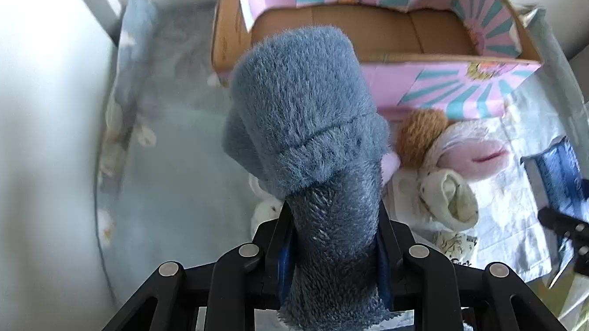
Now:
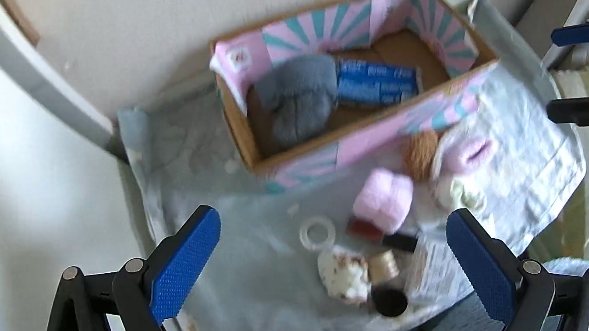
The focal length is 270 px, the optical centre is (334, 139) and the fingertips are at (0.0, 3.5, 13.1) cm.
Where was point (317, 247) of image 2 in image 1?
[262, 193]
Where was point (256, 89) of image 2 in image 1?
[271, 15]
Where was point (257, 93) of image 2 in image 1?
[271, 20]
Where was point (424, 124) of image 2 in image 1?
[438, 105]
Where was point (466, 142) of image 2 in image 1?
[478, 141]
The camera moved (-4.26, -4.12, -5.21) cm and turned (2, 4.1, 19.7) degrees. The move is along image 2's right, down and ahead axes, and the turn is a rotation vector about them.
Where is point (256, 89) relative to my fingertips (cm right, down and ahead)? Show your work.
Match in image 1: (271, 15)
Lens distortion: too large to triangulate
Estimated depth ~ 33.6 cm
Right of the camera ~ -10.1 cm
Down from the camera ~ -6.5 cm
From the fingertips = (right, down, depth) - fingertips = (-10.1, -6.5, 33.6) - (0.0, 3.5, 13.1) = (-10.1, -10.0, 20.5) cm
Would the fingertips close on that exact spot? no
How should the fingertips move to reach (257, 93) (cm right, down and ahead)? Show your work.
Match in image 1: (271, 20)
Lens distortion: too large to triangulate
Estimated depth ~ 33.4 cm
Right of the camera ~ -9.8 cm
Down from the camera ~ -5.9 cm
From the fingertips = (right, down, depth) - fingertips = (-9.8, -5.9, 33.4) - (0.0, 3.5, 13.1) = (-9.8, -9.4, 20.3) cm
Would the fingertips close on that exact spot? no
